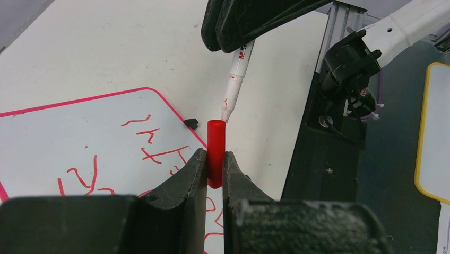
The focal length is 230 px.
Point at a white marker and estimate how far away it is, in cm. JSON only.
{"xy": [242, 53], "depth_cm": 12.5}
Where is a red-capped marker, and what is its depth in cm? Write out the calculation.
Location: (216, 124)
Edges: (214, 188), (216, 120)
Size in the image = √((216 - 214)² + (188 - 120)²) = 68 px
Physical size ≈ 4.0 cm
Depth = focal length × physical size / size in the image = 230 × 4.0 / 68 = 13.5 cm
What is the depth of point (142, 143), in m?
0.367
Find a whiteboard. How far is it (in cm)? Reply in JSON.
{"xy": [433, 152], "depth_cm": 46.8}
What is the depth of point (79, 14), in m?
0.591
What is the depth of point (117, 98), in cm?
40.4
